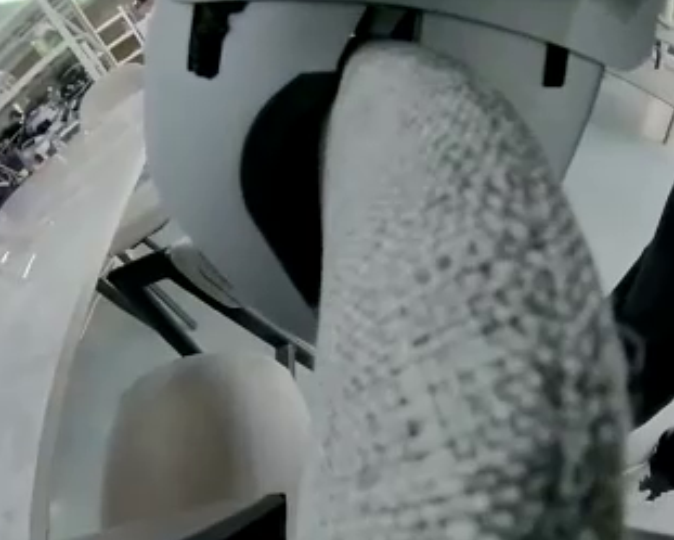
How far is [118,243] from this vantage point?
889 mm

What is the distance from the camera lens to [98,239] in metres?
0.224

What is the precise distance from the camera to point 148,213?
88.5cm

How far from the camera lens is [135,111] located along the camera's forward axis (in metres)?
0.525

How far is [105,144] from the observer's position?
45.8 cm

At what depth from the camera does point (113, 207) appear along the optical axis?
252mm
